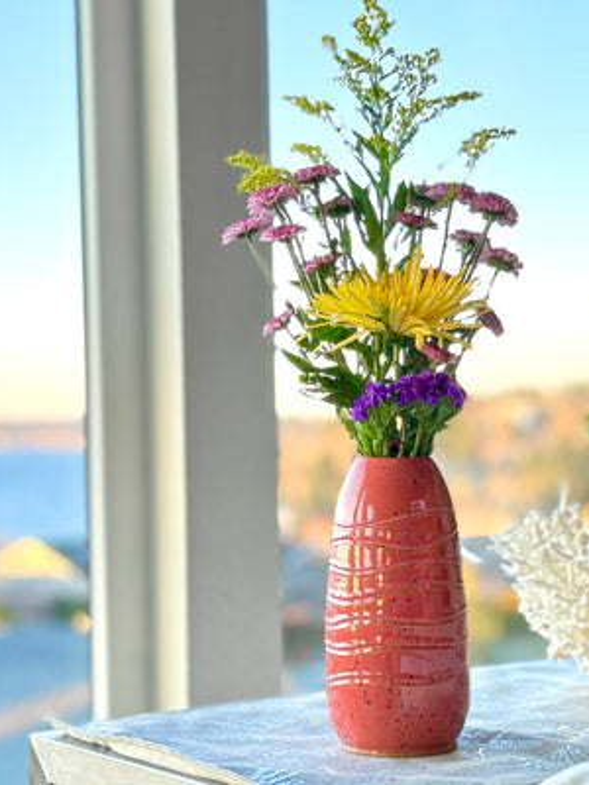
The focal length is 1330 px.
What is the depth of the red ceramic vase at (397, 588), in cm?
104.0
